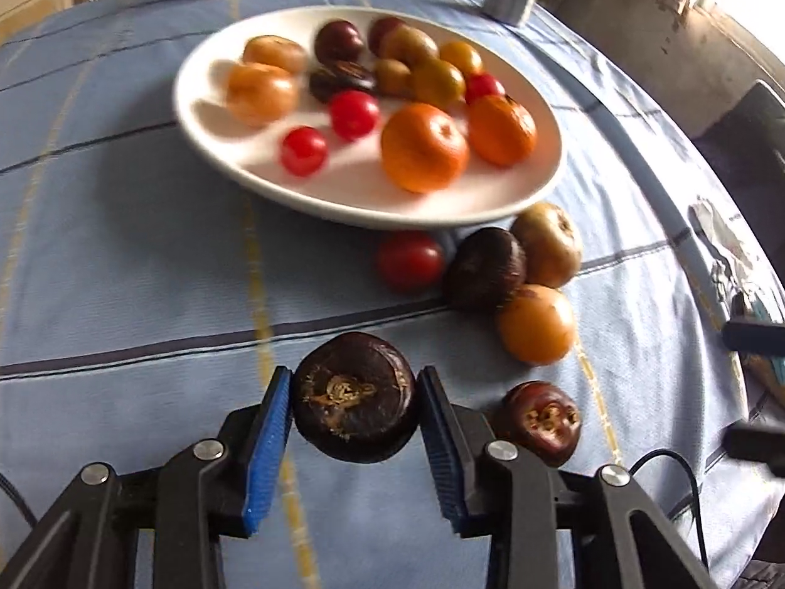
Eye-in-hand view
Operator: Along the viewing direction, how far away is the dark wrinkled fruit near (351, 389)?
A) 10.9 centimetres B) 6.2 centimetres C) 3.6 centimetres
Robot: A
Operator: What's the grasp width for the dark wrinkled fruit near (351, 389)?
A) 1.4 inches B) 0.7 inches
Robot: A
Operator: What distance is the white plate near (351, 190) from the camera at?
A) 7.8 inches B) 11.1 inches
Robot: A
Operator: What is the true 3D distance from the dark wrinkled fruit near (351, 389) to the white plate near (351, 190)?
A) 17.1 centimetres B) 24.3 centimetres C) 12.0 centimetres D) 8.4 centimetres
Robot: C
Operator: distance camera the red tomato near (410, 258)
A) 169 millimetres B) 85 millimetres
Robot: A
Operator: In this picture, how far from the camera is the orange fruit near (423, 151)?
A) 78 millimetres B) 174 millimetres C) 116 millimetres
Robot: B
